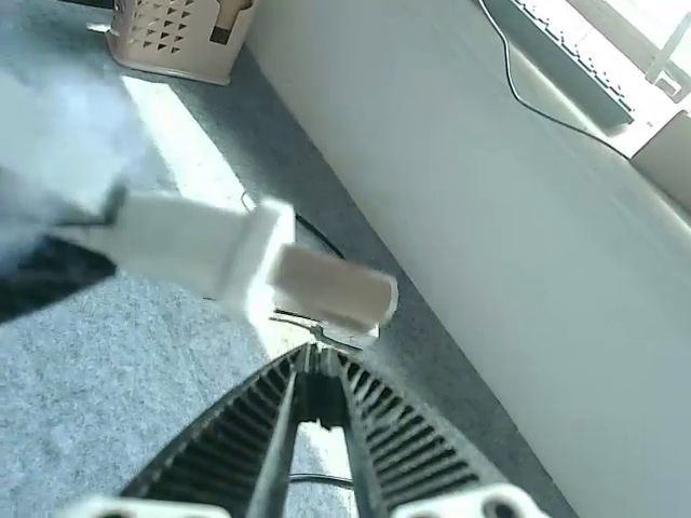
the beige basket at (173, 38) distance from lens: 21 inches.
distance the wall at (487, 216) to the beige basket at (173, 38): 16 inches.
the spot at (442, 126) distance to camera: 20 inches.
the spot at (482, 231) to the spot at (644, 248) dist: 6 inches.
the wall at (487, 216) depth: 19 inches.
